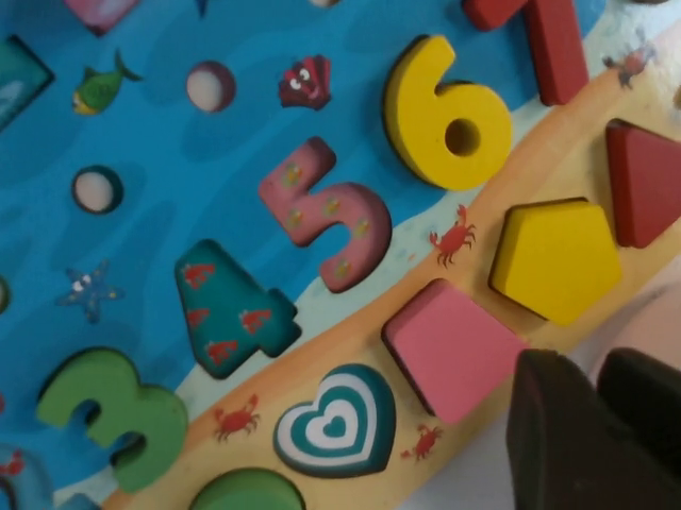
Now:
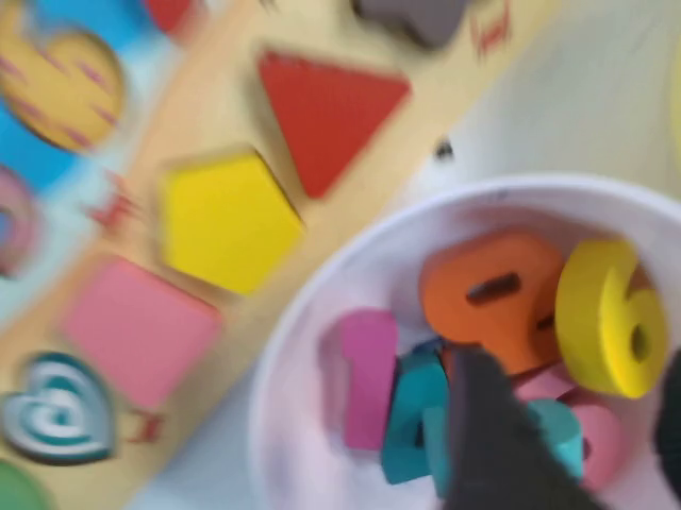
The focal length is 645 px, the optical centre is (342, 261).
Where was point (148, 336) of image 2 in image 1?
[461, 356]
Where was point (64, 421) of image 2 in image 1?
[337, 433]
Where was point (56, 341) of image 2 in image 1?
[358, 352]
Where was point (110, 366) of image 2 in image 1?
[417, 381]
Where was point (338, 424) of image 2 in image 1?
hidden
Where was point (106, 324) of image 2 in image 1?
[425, 341]
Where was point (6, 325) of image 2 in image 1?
[314, 333]
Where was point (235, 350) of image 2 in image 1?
hidden
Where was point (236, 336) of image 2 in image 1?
hidden
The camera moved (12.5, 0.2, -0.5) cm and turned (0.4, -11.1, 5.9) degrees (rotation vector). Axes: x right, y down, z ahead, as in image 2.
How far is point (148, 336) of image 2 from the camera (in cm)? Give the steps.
Match in image 1: (461, 356)
Lens distortion: small
Corrected for the turn = (461, 356) rotated by (-0.4, 11.1, -5.9) degrees = (607, 346)
Shift in x = 607 - 148 = 459 px
Pixels from centre = 607 - 342 = 265 px
Depth = (focal length · move right - pixels from centre · move ahead) / shift = (645 · 12.5 - 265 · (-0.5)) / 459 = (8062.5 - (-132.5)) / 459 = 8195 / 459 = 17.9 cm
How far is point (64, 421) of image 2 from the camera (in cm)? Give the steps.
Match in image 1: (337, 433)
Lens distortion: small
Corrected for the turn = (337, 433) rotated by (-0.4, 11.1, -5.9) degrees = (482, 434)
Shift in x = 482 - 64 = 418 px
Pixels from centre = 482 - 342 = 140 px
Depth = (focal length · move right - pixels from centre · move ahead) / shift = (645 · 12.5 - 140 · (-0.5)) / 418 = (8062.5 - (-70)) / 418 = 8132.5 / 418 = 19.5 cm
